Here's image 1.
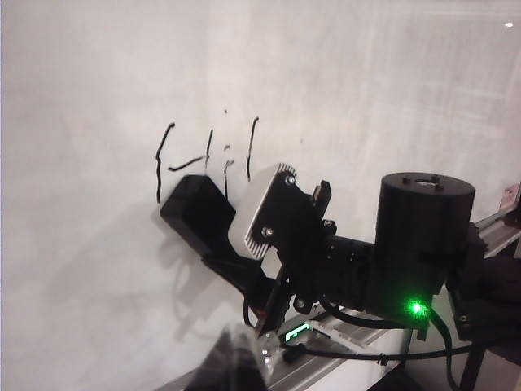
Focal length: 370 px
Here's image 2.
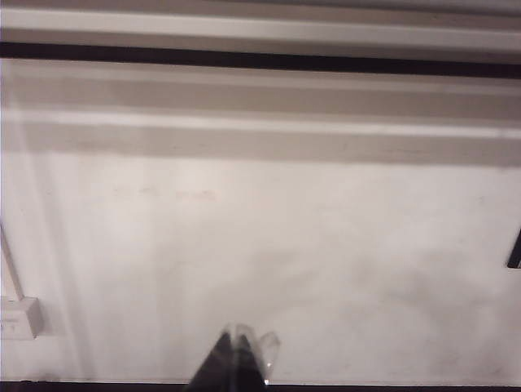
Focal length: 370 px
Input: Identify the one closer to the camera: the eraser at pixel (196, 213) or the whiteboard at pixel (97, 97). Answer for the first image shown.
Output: The whiteboard.
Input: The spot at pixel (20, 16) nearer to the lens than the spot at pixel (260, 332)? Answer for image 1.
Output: Yes.
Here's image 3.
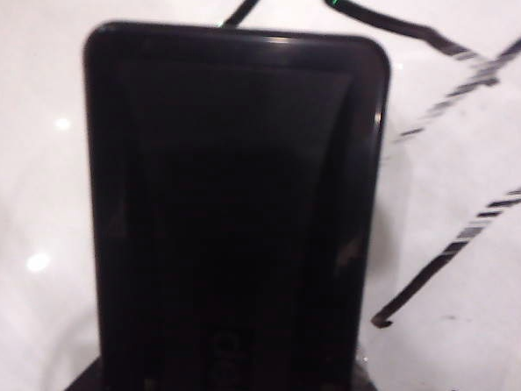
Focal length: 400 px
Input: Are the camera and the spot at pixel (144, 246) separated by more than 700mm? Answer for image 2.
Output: No.
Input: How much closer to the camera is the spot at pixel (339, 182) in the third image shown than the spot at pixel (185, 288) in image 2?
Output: 417mm.
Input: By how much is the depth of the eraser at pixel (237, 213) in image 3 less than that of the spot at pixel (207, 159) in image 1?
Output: 276mm.
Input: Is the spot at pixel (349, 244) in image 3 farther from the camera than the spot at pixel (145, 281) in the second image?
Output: No.
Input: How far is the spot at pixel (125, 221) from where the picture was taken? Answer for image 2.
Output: 445mm.
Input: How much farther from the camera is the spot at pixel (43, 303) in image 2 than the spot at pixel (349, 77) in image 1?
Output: 69mm.
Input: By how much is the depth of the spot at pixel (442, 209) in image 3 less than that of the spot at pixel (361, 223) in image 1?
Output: 453mm.
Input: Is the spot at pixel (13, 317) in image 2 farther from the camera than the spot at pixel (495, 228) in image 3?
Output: Yes.
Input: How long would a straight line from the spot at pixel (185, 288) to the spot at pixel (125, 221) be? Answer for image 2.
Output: 120mm.
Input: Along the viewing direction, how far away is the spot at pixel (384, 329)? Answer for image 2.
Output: 534mm.
